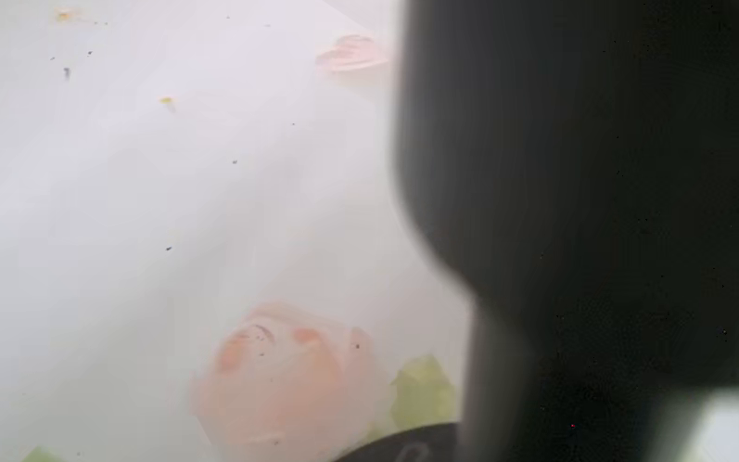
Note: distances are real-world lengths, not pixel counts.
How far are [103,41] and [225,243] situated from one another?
160 millimetres

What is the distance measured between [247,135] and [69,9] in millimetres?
153

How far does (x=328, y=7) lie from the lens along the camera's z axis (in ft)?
1.163

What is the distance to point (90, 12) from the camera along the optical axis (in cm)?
34.9

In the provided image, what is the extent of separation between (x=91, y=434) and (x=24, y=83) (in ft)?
0.587

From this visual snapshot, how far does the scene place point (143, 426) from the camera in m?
0.178

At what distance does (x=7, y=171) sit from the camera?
0.256 m

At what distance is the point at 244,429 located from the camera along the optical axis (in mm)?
174

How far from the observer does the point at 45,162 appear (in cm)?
25.9

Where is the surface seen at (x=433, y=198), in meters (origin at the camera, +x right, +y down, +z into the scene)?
(0.005, -0.003, 0.047)

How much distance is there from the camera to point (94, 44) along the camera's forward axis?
12.76 inches

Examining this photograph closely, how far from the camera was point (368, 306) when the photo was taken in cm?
19.9

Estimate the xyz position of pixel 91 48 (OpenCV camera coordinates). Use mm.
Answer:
(-128, -84, 322)

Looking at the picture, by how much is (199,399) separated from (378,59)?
0.182m

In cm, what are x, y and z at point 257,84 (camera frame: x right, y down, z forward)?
(-4.8, -6.4, 29.5)

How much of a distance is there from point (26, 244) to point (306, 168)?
8.8 cm

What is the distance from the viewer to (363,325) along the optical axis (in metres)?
0.195

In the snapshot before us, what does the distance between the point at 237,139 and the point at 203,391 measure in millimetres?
110
